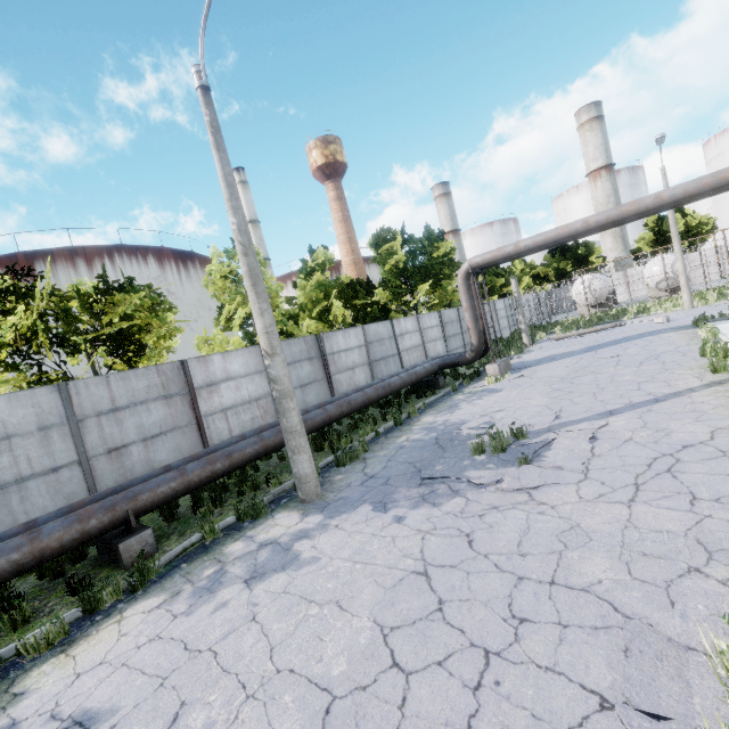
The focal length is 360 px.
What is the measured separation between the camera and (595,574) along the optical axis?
12.6ft

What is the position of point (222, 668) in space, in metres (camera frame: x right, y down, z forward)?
(-1.49, 3.19, 3.83)

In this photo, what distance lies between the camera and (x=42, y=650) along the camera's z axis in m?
4.82

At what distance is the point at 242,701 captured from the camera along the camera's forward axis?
11.1 feet

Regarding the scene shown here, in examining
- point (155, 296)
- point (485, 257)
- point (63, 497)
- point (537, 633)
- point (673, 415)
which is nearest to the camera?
point (537, 633)

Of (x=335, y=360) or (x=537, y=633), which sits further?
(x=335, y=360)

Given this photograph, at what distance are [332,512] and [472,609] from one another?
11.6 ft

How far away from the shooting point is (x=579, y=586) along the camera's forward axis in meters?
3.74

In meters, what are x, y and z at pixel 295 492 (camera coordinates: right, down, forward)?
(-1.57, 2.92, 8.31)

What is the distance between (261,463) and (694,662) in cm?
1060

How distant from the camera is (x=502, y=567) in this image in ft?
14.0

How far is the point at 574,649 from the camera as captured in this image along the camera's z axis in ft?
10.2

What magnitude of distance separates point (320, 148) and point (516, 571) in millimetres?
79002

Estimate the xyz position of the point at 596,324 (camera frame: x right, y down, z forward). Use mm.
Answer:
(16713, -2916, 26281)

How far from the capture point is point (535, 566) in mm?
4164

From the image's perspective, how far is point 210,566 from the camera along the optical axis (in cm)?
597

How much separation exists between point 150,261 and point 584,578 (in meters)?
82.3

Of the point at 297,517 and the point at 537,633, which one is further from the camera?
the point at 297,517

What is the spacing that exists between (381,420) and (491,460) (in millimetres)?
6253

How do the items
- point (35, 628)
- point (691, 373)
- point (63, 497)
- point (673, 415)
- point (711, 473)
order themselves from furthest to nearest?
1. point (691, 373)
2. point (63, 497)
3. point (673, 415)
4. point (35, 628)
5. point (711, 473)

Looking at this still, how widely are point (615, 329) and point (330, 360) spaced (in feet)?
58.3

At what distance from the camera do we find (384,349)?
748 inches

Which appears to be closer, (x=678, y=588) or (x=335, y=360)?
(x=678, y=588)
